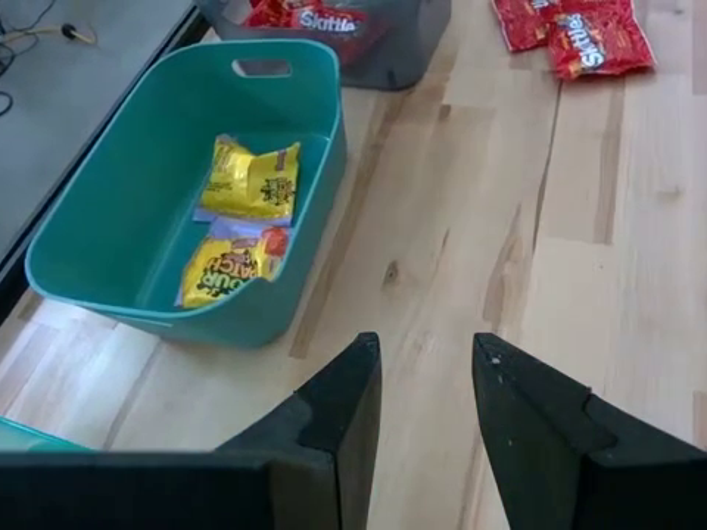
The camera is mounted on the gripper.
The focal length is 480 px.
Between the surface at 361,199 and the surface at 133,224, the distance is 158 mm.
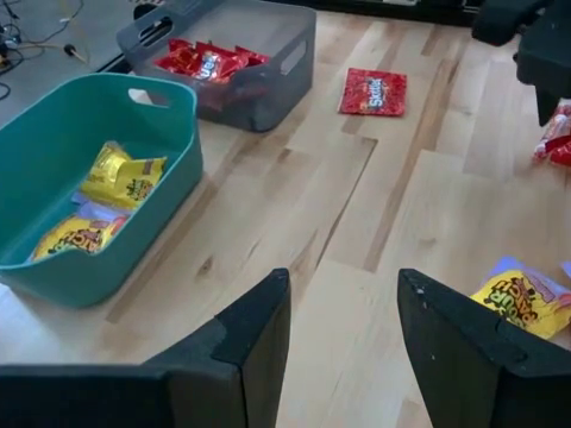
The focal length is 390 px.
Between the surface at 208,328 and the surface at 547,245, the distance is 310 mm.
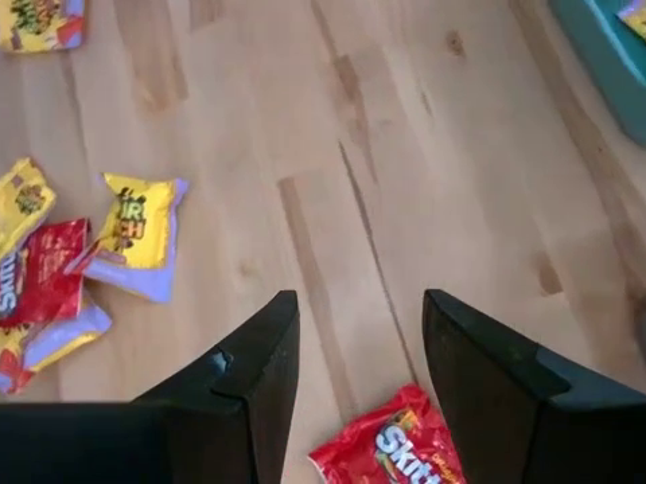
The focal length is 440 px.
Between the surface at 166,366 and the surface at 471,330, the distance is 234 mm.
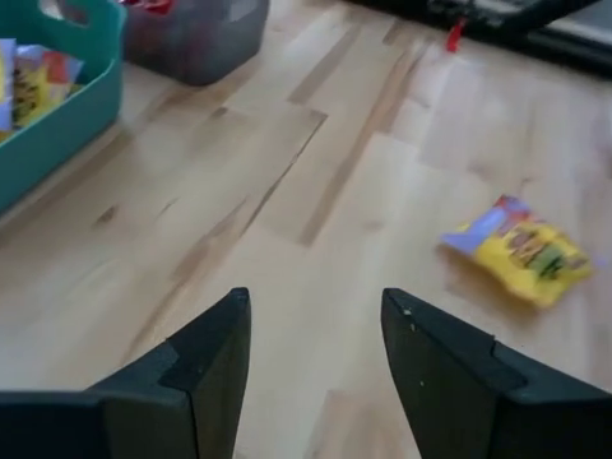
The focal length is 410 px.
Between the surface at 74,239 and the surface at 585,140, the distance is 466 mm.
